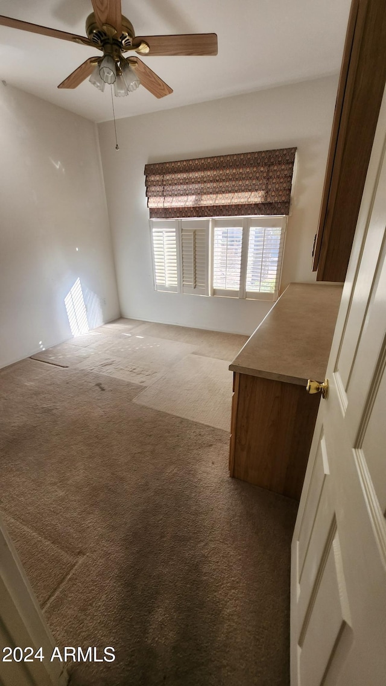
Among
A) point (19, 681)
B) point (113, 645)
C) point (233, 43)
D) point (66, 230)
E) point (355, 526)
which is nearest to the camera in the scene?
point (355, 526)

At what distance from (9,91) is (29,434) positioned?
3336 mm

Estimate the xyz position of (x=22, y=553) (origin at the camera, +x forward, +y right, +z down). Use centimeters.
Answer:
(128, -83, 102)

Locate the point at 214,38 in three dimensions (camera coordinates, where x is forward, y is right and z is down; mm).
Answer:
(1505, 122, -1732)

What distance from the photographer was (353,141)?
92 centimetres

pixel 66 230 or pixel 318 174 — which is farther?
pixel 66 230

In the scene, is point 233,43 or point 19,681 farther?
point 233,43

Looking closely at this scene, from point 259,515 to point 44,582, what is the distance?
1.06 m

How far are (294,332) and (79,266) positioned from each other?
3.19m

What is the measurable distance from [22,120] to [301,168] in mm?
3016

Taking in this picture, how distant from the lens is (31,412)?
2.28m

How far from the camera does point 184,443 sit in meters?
1.93

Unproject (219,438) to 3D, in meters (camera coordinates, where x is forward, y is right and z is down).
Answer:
(1.97, 0.20, 0.71)

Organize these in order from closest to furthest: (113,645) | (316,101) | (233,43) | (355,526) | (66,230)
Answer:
1. (355,526)
2. (113,645)
3. (233,43)
4. (316,101)
5. (66,230)

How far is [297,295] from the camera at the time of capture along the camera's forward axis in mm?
2648

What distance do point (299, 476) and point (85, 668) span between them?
1.20 meters

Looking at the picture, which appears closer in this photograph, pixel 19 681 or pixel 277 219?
pixel 19 681

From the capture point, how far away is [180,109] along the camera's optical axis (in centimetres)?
317

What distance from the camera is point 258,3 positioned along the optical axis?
1.71 metres

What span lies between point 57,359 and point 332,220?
125 inches

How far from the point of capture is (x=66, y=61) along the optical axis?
2.26m

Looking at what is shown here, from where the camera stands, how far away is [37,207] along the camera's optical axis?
3.10m

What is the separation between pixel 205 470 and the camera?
5.64ft
